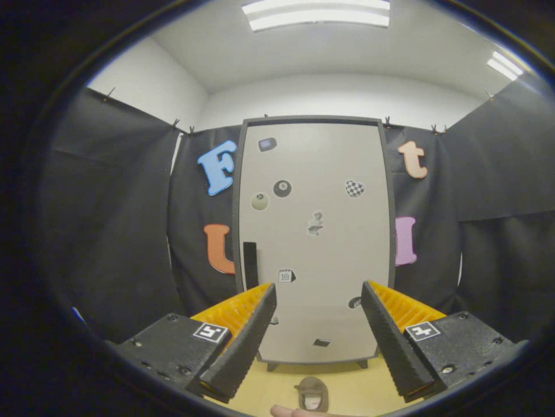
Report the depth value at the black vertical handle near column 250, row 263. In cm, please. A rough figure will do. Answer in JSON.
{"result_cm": 42}

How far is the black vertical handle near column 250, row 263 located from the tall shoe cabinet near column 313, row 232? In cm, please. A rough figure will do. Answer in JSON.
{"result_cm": 17}

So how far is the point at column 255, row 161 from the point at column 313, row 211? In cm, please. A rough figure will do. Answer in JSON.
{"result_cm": 20}

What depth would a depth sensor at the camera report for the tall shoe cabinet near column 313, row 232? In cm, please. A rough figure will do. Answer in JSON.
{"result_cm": 41}

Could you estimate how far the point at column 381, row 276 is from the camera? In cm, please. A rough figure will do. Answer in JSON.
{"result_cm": 36}

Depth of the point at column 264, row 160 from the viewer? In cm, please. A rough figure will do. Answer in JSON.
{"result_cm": 45}

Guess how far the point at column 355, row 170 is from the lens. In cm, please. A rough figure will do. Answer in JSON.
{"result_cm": 40}

